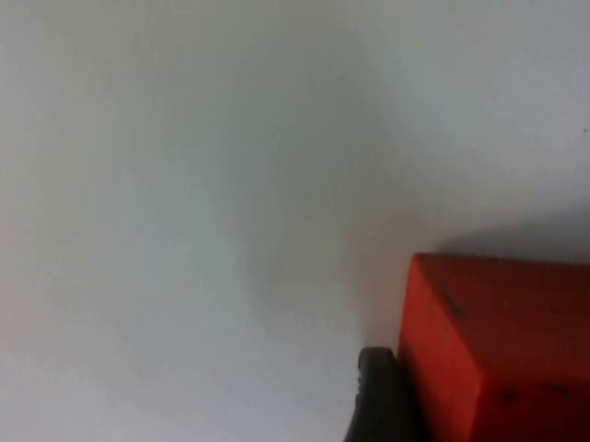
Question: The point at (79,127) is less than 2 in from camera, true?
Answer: No.

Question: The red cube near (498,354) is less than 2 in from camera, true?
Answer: No.

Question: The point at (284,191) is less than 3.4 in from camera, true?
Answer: No.

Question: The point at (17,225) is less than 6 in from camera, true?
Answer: Yes.

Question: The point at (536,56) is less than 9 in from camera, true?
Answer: Yes.

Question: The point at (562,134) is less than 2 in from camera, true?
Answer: No.

